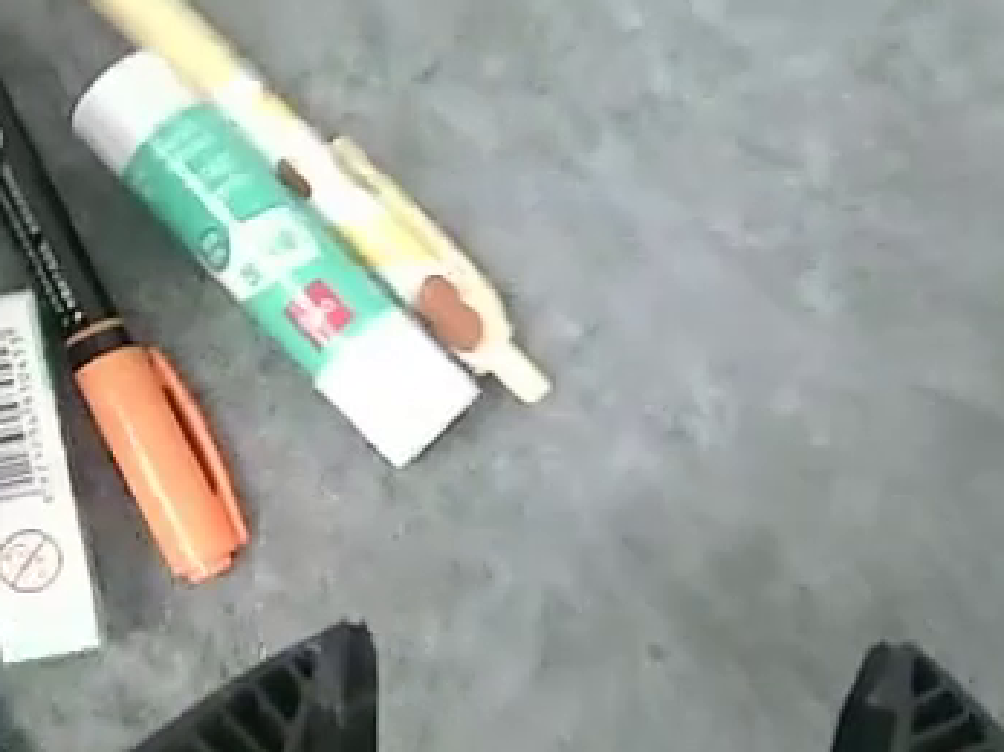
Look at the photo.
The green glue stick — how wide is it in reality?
~0.018 metres
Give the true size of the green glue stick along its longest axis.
~0.082 metres
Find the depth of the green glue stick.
~0.215 metres
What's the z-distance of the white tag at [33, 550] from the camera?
~0.206 metres
